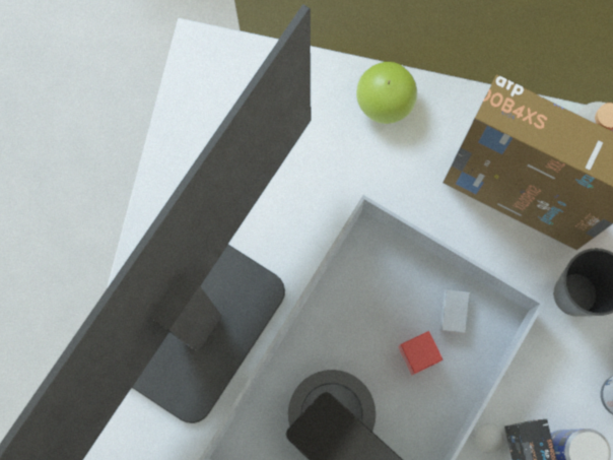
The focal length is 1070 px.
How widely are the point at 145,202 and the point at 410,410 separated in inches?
17.21

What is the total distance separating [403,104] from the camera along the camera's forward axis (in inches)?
53.76

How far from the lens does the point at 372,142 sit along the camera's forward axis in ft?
4.661

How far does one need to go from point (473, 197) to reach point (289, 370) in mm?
329

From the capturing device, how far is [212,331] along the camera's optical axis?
53.67 inches

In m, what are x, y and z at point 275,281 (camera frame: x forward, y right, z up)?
(1.375, -0.040, -0.067)

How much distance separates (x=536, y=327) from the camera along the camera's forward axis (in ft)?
4.498

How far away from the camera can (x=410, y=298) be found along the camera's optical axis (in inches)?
54.20

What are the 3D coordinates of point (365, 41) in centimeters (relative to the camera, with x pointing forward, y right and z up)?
(199.9, 11.1, 35.4)

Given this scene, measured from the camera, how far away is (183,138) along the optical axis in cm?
142.4

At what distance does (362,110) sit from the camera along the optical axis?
138.9cm

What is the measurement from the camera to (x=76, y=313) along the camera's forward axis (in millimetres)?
2215

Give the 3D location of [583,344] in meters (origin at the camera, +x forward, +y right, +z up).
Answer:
(1.366, 0.356, -0.148)

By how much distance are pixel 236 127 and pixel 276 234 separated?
43.6 cm

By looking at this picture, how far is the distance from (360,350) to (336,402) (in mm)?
97

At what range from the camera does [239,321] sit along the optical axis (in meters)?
1.365
